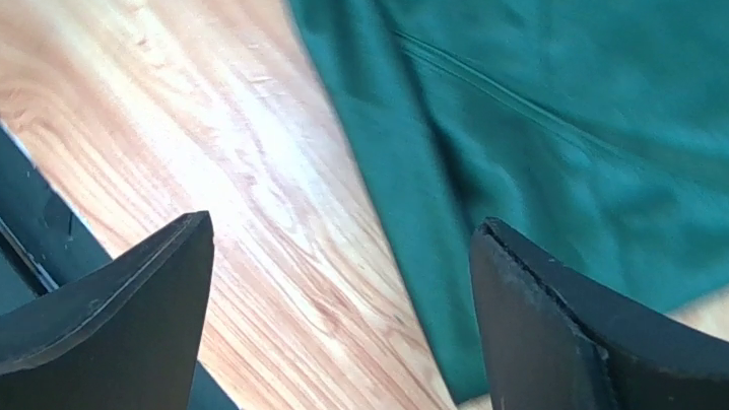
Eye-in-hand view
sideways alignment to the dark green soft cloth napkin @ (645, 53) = 5.2 inches to the right.
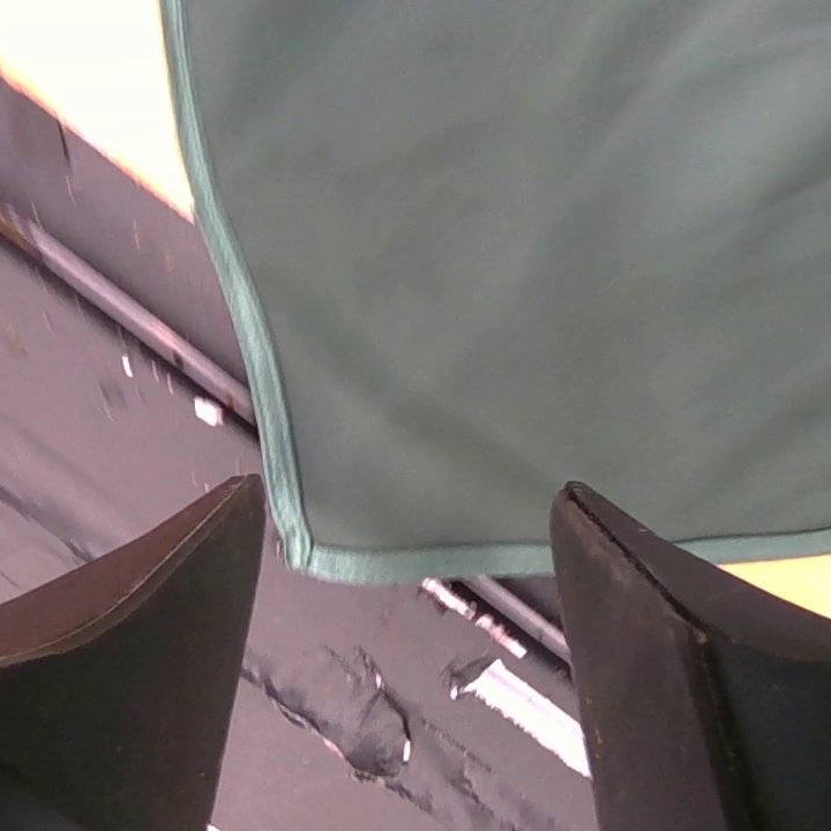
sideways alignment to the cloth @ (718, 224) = 2.8 inches to the right.
